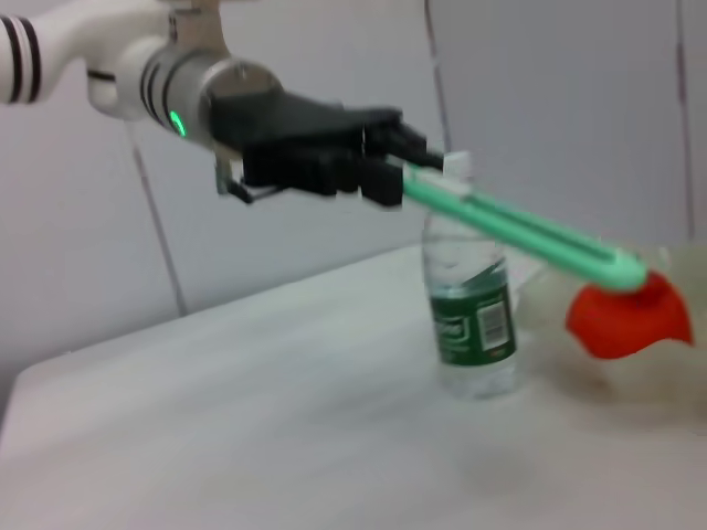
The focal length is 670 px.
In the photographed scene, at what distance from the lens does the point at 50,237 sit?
0.777m

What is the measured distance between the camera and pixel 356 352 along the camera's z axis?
2.023 feet

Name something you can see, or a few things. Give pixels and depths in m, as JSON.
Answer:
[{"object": "bottle", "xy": [472, 315], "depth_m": 0.465}, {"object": "orange", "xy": [621, 317], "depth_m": 0.459}]

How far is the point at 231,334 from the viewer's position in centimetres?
73.6

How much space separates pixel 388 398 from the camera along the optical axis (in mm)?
519

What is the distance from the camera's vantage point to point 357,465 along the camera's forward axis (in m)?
0.439

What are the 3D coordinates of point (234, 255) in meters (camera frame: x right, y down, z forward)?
(-0.161, -0.014, 0.855)

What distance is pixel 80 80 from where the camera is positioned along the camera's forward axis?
2.474 feet

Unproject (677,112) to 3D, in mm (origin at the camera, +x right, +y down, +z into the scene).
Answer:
(261, -128, 557)

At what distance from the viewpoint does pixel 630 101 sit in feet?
1.967

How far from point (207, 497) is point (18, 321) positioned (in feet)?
1.507

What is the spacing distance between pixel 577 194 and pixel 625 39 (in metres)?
0.171

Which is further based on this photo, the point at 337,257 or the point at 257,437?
the point at 337,257

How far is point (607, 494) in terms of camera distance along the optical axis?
36.5cm

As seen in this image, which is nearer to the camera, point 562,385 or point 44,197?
point 562,385

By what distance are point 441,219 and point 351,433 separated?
16.6cm

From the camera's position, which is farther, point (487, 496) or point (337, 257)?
point (337, 257)

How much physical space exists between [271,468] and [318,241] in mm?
464
